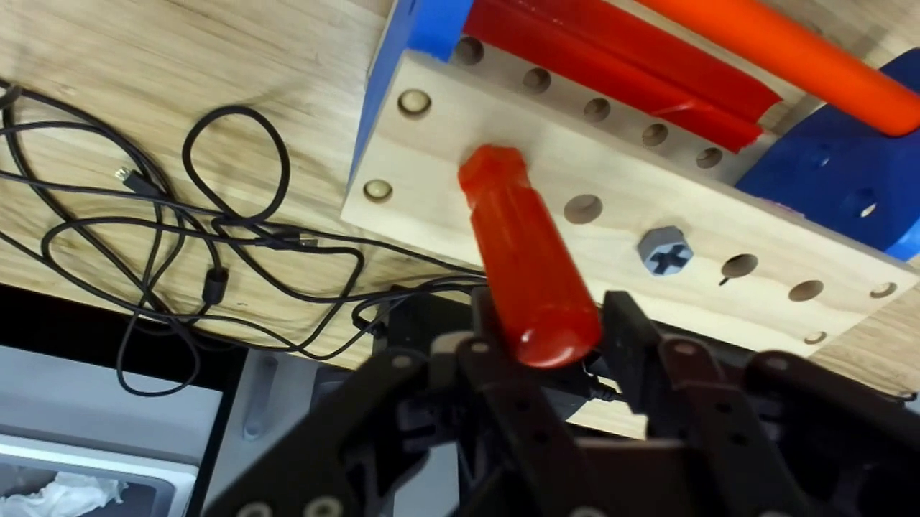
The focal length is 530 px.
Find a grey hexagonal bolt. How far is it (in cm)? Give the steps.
Pixel: (665, 253)
Opposite edges: (643, 263), (685, 239)
Size in pixels = √((685 - 643)² + (263 - 239)²) = 48 px
True size ≈ 1.8 cm
Distance from the camera = focal length · true size / size in pixels = 530 · 1.8 / 48 = 19.9 cm
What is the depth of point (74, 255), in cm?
36.8
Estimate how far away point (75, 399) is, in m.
0.500
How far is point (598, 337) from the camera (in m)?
0.132
